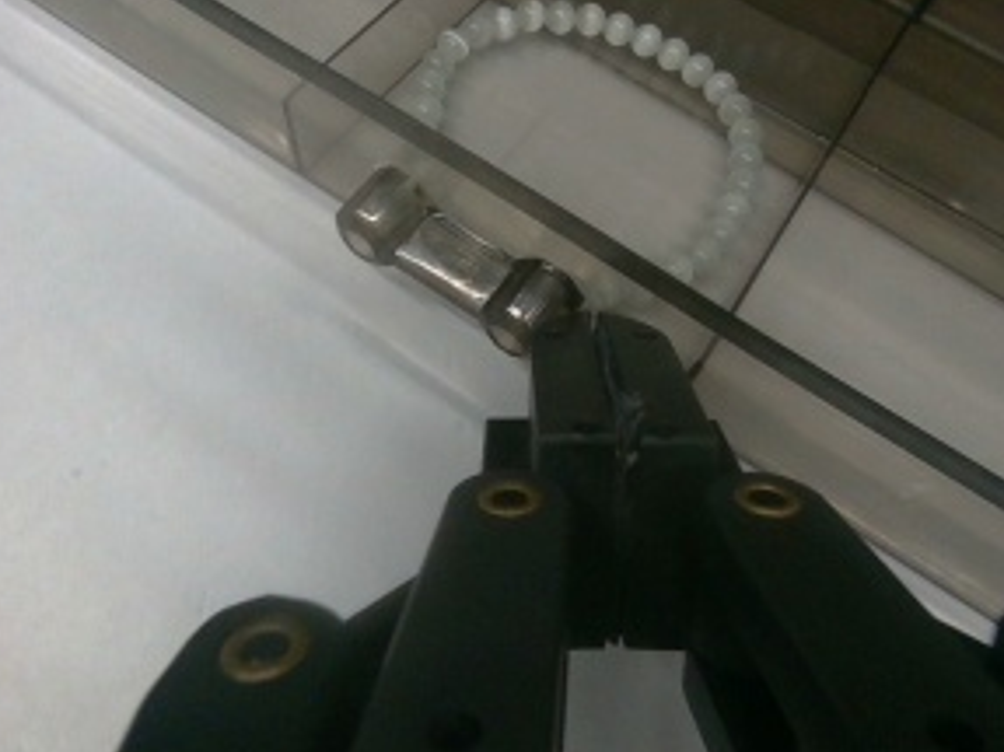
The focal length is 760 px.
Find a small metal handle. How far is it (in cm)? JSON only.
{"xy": [397, 229], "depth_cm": 9.9}
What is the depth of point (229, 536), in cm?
10.3
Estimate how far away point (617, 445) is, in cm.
7.4
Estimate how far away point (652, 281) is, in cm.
10.6
